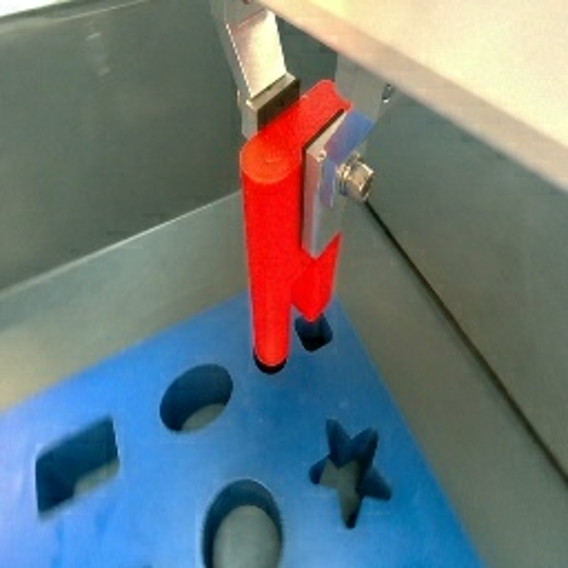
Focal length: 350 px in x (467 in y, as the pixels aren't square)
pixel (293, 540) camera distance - 183 mm
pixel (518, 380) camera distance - 267 mm
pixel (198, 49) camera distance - 304 mm
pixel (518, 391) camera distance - 267 mm
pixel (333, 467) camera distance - 240 mm
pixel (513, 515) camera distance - 236 mm
